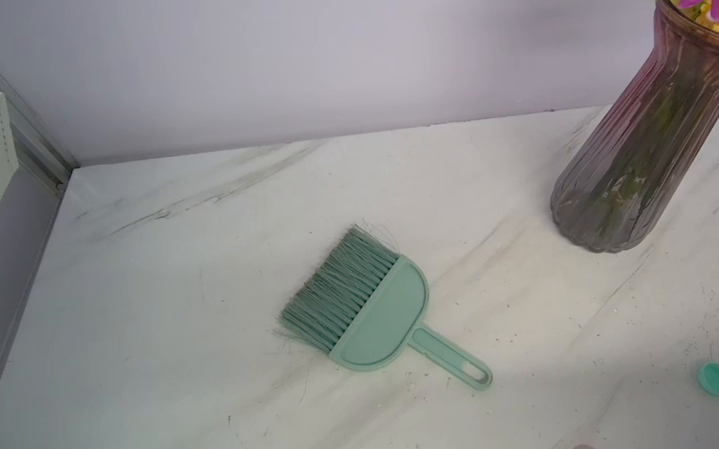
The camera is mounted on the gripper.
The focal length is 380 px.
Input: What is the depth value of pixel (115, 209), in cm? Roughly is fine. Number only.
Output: 46
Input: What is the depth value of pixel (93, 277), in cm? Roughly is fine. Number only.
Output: 41
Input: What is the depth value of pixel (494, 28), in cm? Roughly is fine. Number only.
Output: 45
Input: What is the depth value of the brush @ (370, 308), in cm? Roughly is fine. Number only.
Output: 35
